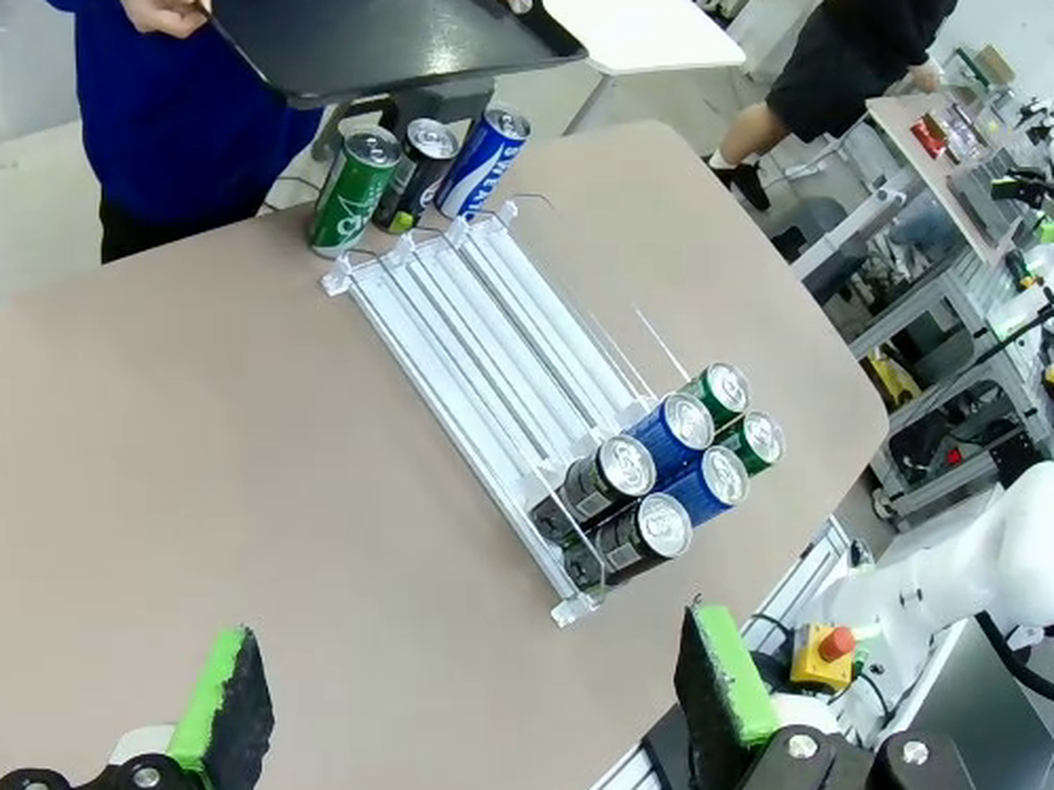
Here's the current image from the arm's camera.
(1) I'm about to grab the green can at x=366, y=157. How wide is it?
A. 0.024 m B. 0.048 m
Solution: B
